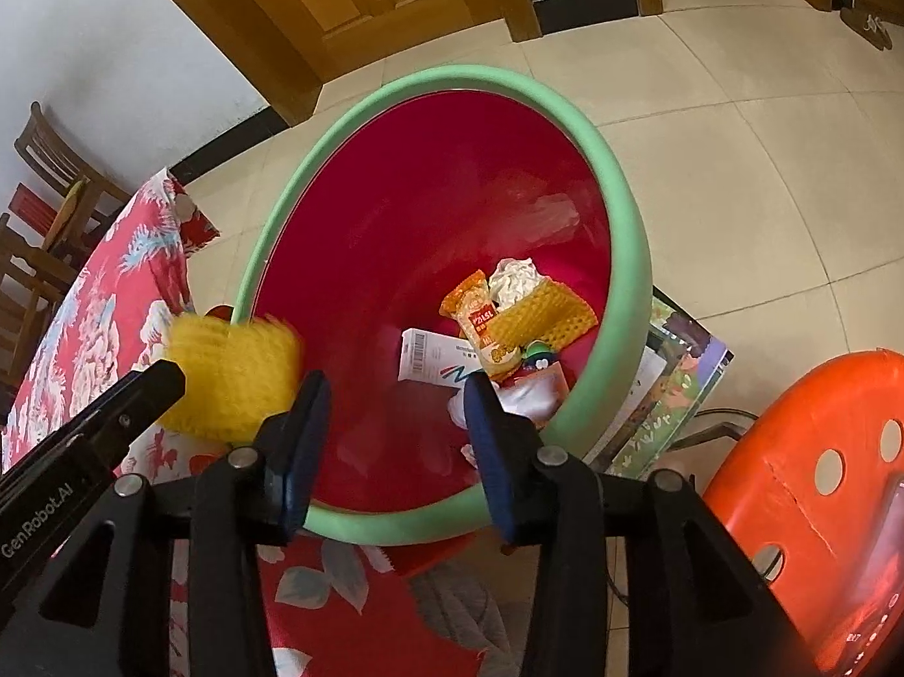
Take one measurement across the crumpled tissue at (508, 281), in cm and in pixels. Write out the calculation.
Real span: about 5.4 cm
Endpoints: (490, 298), (532, 262)
Span in the image = sqrt((532 - 490)^2 + (298 - 262)^2) = 55 px
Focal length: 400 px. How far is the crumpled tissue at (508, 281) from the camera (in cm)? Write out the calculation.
Depth = focal length * real span / span in the image = 400 * 5.4 / 55 = 39.3 cm
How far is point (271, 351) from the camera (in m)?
0.21
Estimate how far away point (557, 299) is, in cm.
31.8
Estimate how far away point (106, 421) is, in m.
0.10
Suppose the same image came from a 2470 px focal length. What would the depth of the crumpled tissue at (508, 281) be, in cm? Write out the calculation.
Depth = focal length * real span / span in the image = 2470 * 5.4 / 55 = 242.5 cm
